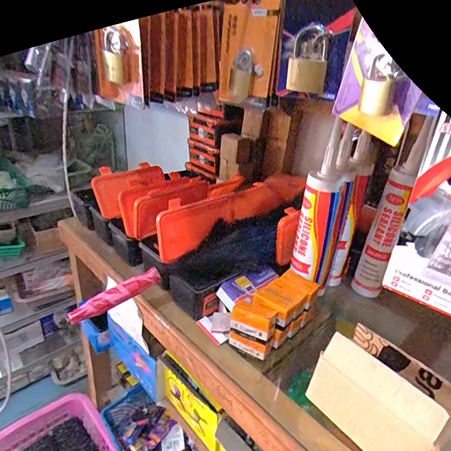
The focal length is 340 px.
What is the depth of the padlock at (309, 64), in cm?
30.9
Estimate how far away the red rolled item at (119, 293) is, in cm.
44.4
